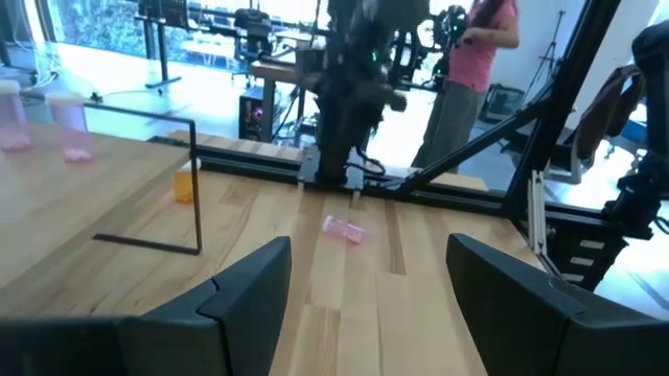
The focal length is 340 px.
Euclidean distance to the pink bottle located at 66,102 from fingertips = 31.5 cm.
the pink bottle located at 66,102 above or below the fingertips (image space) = Above.
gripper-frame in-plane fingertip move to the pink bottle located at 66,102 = Left by 24.4 cm and up by 2.9 cm.
